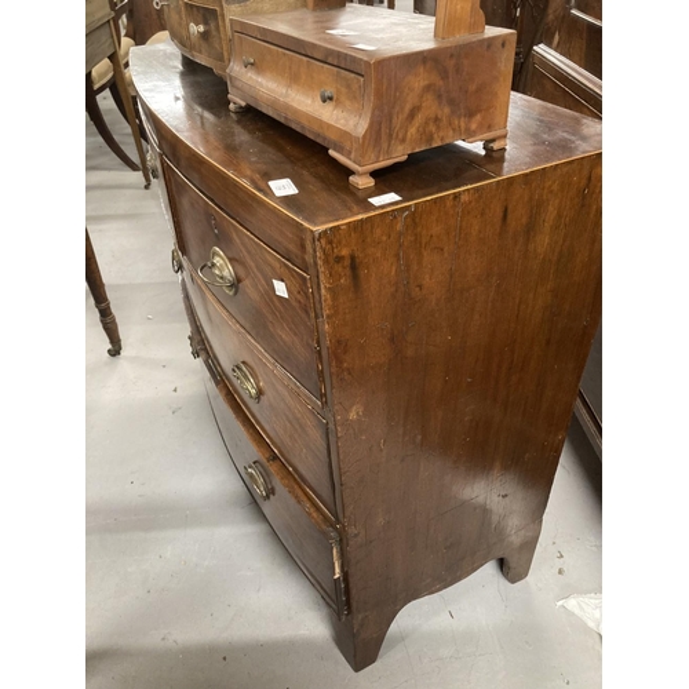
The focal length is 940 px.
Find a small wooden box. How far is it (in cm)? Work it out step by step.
Location: (374, 81)
Edge pixels: (230, 62), (509, 98)
Size in the image = √((509 - 230)² + (98 - 62)²) = 281 px
Actual size ≈ 37.0 cm
Distance = focal length · actual size / size in the image = 940 · 37.0 / 281 = 123.8 cm
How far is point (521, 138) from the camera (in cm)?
134.3
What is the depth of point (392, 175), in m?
1.26
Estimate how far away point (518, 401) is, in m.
1.53
